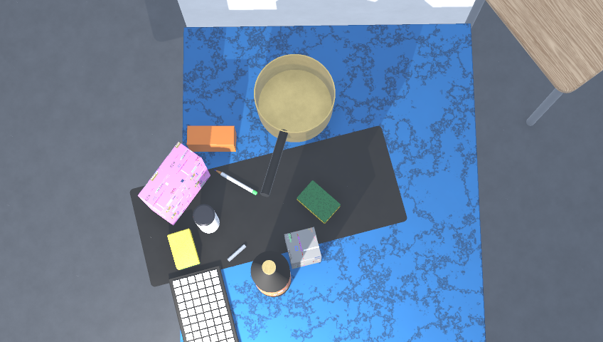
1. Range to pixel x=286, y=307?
approx. 2.43 m
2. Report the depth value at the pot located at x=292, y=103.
approx. 2.52 m
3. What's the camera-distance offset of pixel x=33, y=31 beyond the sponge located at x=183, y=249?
approx. 1.05 m
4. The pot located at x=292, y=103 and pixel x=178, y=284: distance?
approx. 0.54 m
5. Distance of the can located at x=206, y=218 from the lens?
approx. 2.34 m
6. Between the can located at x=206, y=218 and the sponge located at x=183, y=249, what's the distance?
approx. 0.13 m
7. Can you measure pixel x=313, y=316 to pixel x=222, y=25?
approx. 0.85 m
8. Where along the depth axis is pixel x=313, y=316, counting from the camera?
approx. 2.42 m
